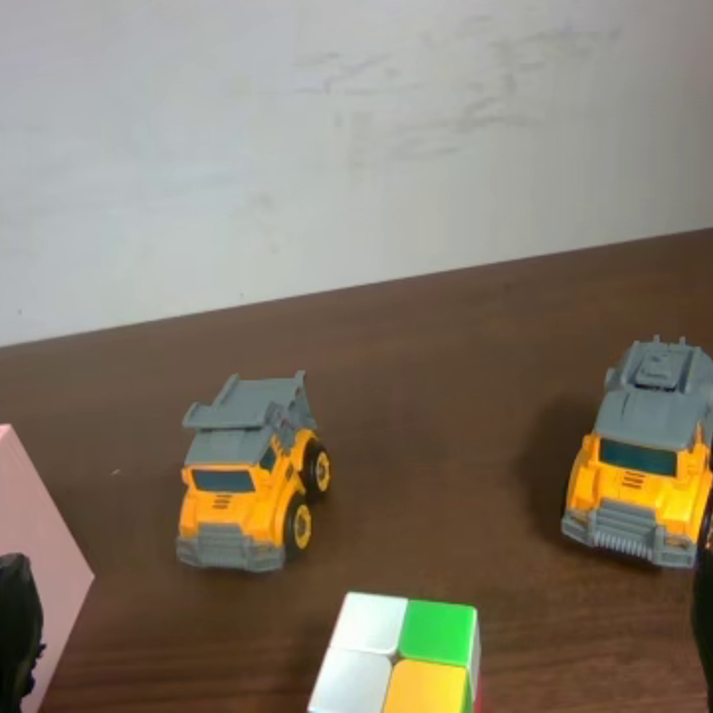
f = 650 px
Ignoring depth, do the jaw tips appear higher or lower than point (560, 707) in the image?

higher

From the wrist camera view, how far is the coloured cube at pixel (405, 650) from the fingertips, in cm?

14.4 cm

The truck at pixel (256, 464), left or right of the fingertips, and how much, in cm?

left by 4.5 cm

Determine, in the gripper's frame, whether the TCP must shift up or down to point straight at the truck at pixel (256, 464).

down

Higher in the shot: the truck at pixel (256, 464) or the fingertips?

the truck at pixel (256, 464)

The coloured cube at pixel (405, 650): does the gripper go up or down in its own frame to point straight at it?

down

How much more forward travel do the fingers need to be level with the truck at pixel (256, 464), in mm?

185 mm

